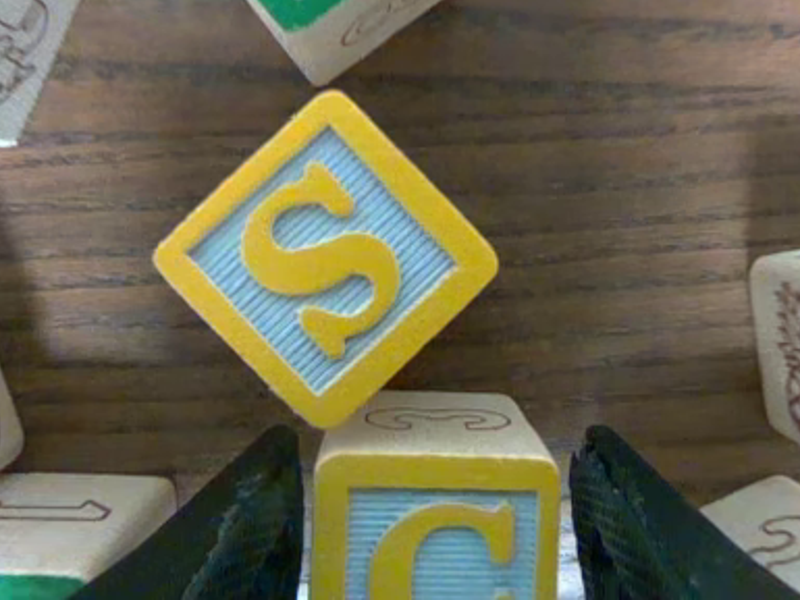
to point at the yellow letter block at pixel (329, 260) how must the gripper move in left right and up down
Roughly is fine.
Answer: Left: 1 centimetre, then up: 3 centimetres
Please report the distance between the lens and the yellow letter block at pixel (329, 260). Roughly is fine.
Answer: 8 centimetres
